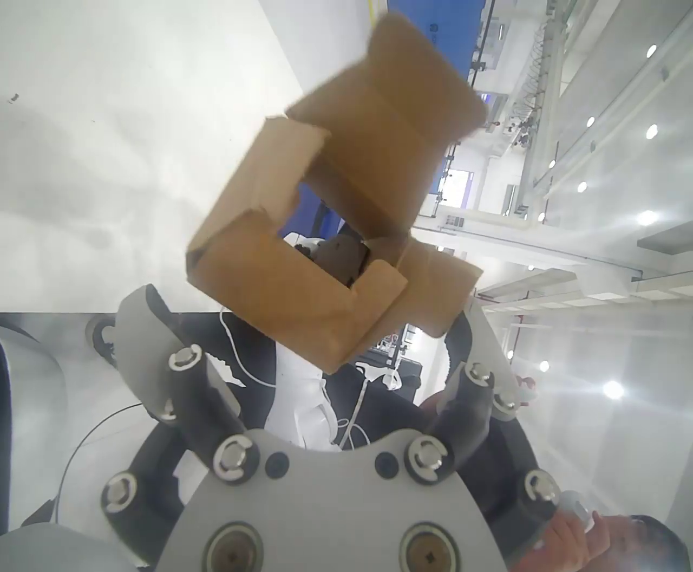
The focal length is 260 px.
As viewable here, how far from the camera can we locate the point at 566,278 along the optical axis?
19.205 ft

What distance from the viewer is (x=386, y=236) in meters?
0.124

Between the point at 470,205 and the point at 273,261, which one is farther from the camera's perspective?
the point at 470,205

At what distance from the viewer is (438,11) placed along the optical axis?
91.84 inches

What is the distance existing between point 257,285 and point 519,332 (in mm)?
8678

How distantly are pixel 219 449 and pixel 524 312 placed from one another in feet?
28.438

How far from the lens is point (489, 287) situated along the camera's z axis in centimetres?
738.9

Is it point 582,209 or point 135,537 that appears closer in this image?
point 135,537

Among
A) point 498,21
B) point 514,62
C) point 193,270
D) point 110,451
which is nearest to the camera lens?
point 193,270

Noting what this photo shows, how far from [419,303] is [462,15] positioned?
3624 millimetres

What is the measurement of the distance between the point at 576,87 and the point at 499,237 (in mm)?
3096

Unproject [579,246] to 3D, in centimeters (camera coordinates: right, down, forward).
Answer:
(499.9, -81.0, 507.7)

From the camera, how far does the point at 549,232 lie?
17.237ft

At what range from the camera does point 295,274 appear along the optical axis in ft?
0.348

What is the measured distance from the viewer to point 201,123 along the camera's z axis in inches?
16.28

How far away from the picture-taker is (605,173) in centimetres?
425.1

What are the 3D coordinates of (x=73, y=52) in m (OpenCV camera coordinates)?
(-0.279, -0.247, 0.235)
